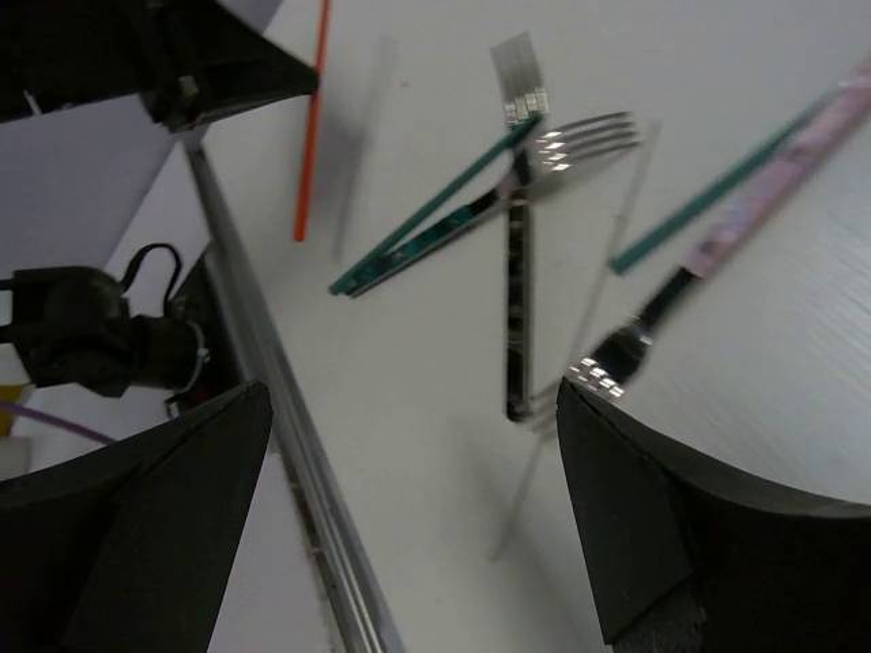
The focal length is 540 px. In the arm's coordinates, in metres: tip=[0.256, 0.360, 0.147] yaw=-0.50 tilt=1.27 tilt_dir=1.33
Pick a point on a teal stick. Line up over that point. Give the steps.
Teal stick: pixel (512, 139)
Spot straight below the gripper: (603, 435)
Error right in the picture ≈ -0.036 m
Error up in the picture ≈ 0.171 m
Picture right, in the arm's axes = (cos(yaw), sin(yaw)) = (cos(-0.50), sin(-0.50)) = (0.878, -0.479)
Picture up, in the arm's axes = (-sin(yaw), cos(yaw)) = (0.479, 0.878)
Move = error right × picture right + error up × picture up = -0.036 × (0.878, -0.479) + 0.171 × (0.479, 0.878) = (0.050, 0.167) m
Target = tip + move = (0.256, 0.360) + (0.050, 0.167) = (0.306, 0.527) m
Distance to move = √(0.050² + 0.167²) = 0.174 m
Already lined up (within 0.02 m)? 0.174 ≥ 0.02, so no
